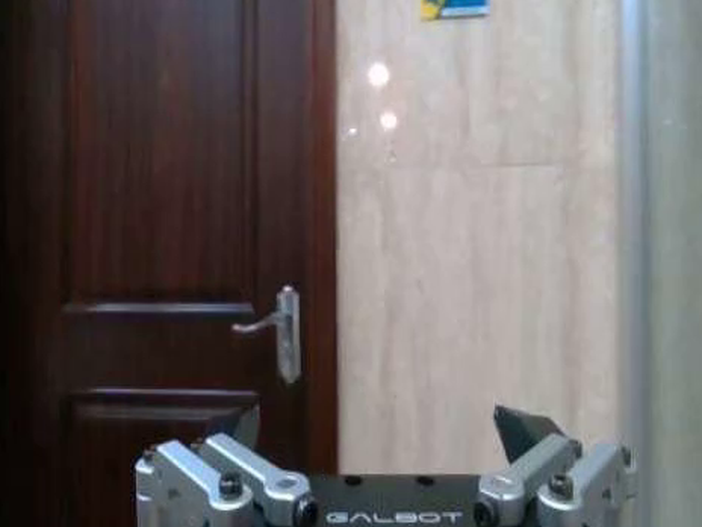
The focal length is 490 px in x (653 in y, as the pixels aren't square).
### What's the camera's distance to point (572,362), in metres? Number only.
0.877

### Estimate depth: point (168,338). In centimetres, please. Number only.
104.3

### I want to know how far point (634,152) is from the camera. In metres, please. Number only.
0.851

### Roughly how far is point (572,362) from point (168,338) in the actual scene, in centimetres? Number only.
80.1

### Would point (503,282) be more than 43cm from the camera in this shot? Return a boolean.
true

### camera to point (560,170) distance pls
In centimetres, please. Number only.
88.0

